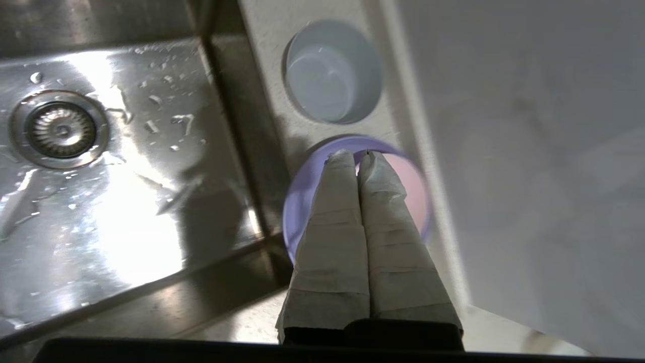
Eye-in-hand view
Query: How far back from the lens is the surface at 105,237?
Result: About 50 centimetres from the camera.
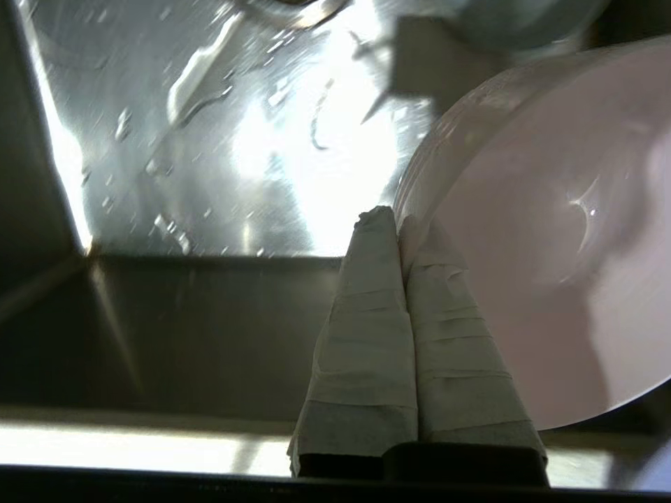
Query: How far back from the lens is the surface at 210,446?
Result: About 27 centimetres from the camera.
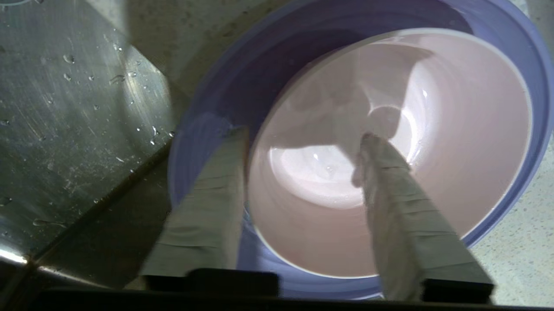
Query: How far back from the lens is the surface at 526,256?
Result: About 24 centimetres from the camera.
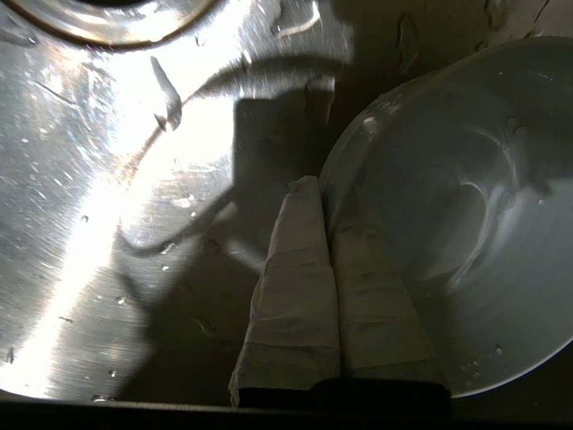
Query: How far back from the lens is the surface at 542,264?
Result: About 18 centimetres from the camera.
